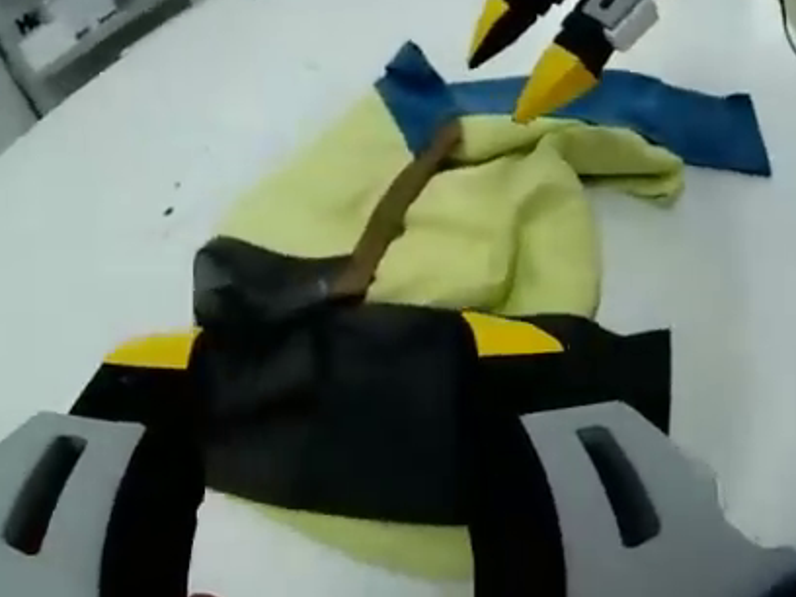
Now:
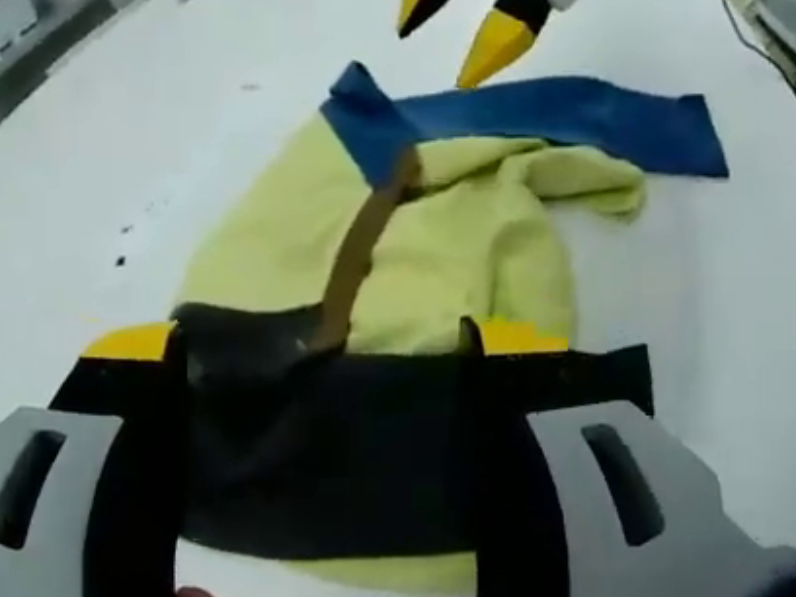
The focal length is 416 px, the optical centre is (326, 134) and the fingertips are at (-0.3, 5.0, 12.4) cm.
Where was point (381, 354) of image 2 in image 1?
[400, 303]
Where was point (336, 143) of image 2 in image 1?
[385, 114]
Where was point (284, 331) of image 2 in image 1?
[309, 274]
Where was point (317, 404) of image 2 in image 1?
[331, 350]
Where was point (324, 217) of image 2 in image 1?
[365, 179]
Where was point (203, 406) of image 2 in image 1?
[220, 339]
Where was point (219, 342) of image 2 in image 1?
[243, 275]
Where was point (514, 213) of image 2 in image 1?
[547, 177]
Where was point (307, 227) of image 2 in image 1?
[347, 186]
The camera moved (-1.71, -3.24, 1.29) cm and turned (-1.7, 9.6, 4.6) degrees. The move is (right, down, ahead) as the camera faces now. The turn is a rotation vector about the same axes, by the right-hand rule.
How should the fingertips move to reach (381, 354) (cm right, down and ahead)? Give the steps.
Same point in image 1: (400, 303)
Lens distortion: too large to triangulate
Depth by eye: about 18.3 cm
Right of the camera: about 2.7 cm
Down from the camera: about 10.8 cm
From the fingertips = (right, down, depth) - fingertips = (2.7, 10.8, 18.3) - (-0.3, 5.0, 12.4) = (3.0, 5.8, 5.9) cm
Between the fingers? no
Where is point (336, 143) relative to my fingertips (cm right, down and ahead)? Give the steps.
Same point in image 1: (385, 114)
Lens distortion: small
Without the rotation = (385, 114) rotated by (1.7, -9.6, -4.6) degrees = (313, 100)
Disparity in y = 100 - 143 = -43 px
Pixels from centre = 100 - 134 = -34 px
Depth = (focal length * move down - pixels from centre * move ahead) / disparity = (416 * (-3.24) - (-34) * 1.29) / (-43) = (-1347.84 - (-43.86)) / (-43) = -1303.98 / (-43) = 30.3 cm
Right of the camera = (x - centre x) * depth / focal length = (336 - 326) * 30.3 / 416 = 0.7 cm
Down from the camera = (y - centre y) * depth / focal length = (143 - 134) * 30.3 / 416 = 0.7 cm
From the fingertips = (right, down, depth) - fingertips = (0.7, 0.7, 30.3) - (-0.3, 5.0, 12.4) = (1.0, -4.3, 17.9) cm
Between the fingers? no
